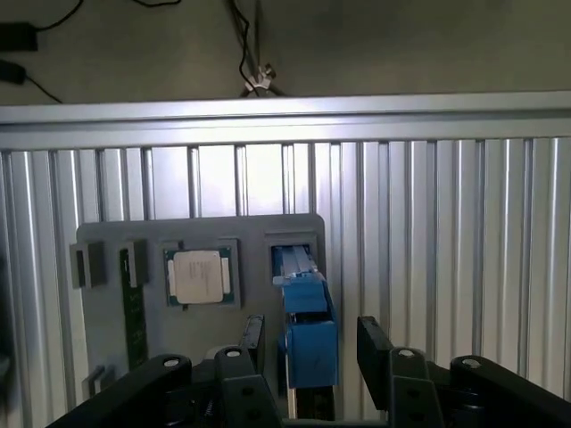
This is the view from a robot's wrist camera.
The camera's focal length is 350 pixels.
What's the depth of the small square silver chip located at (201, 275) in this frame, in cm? 27.5 cm
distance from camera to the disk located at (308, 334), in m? 0.136 m
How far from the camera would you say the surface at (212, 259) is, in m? 0.274 m
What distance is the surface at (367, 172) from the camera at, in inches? 11.5 in
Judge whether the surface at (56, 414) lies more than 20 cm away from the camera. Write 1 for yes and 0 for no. 1
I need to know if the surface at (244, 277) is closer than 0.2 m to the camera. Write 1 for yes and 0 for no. 0
